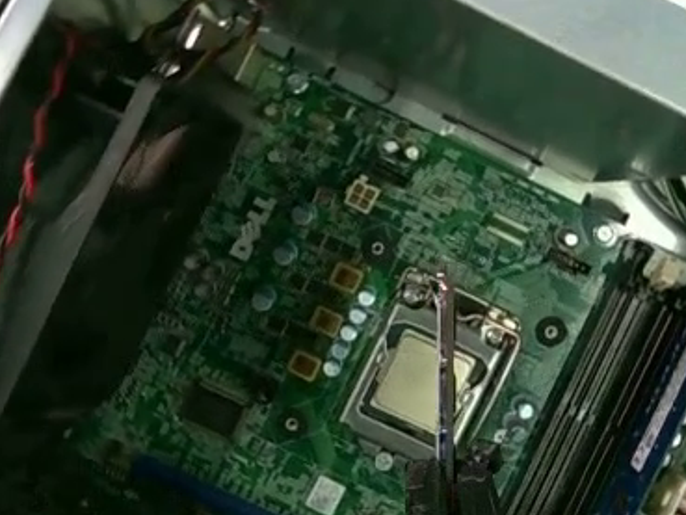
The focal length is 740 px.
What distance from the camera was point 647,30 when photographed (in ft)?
0.453

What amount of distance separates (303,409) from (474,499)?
0.541 feet

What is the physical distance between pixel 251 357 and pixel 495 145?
0.414 ft

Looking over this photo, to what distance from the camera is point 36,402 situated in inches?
7.41

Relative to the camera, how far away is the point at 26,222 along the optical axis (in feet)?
0.466

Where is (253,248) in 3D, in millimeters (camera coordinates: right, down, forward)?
(-34, -4, 287)

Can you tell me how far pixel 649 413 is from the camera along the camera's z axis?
0.273m

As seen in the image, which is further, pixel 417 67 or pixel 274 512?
pixel 274 512

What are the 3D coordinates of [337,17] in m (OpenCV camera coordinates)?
(-0.002, -0.068, 0.206)

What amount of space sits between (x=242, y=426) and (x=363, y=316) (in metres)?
0.064

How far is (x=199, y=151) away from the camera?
8.59 inches

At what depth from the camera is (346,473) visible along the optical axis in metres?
0.292

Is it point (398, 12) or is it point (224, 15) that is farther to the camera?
point (224, 15)

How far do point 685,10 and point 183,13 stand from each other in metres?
0.126

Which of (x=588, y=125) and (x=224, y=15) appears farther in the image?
(x=224, y=15)

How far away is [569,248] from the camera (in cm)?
28.2

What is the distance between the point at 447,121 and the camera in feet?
0.944

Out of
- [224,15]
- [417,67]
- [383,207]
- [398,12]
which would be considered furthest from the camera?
[383,207]

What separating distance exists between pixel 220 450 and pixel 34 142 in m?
0.183

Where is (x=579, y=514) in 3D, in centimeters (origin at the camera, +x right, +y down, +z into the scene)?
(9.1, 9.8, 28.4)

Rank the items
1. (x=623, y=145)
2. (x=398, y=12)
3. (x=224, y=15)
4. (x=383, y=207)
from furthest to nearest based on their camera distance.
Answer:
(x=383, y=207)
(x=224, y=15)
(x=623, y=145)
(x=398, y=12)

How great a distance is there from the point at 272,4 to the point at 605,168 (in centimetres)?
12.0

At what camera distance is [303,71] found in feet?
0.925
